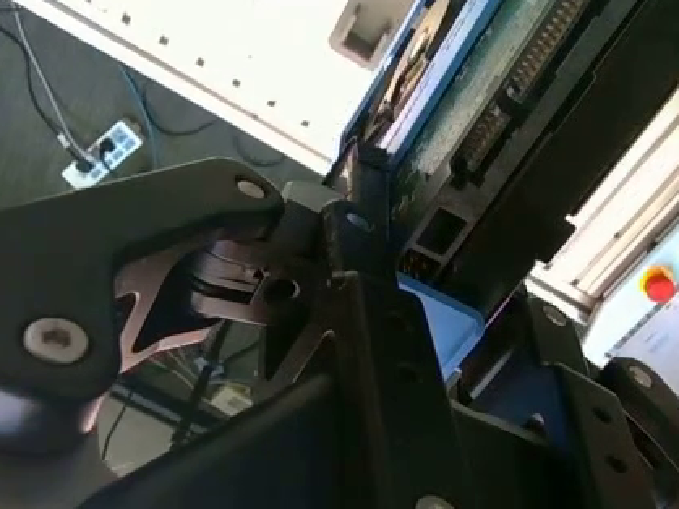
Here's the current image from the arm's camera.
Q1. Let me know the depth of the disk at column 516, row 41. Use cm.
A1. 11.5cm

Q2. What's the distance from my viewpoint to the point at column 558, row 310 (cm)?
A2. 13.3cm

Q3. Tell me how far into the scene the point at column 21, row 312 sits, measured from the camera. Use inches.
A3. 2.9in

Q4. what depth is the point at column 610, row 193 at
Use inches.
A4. 26.5in

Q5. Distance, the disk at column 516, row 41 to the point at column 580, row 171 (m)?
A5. 0.027m

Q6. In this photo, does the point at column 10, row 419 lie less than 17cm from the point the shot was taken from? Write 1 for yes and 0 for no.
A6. 1

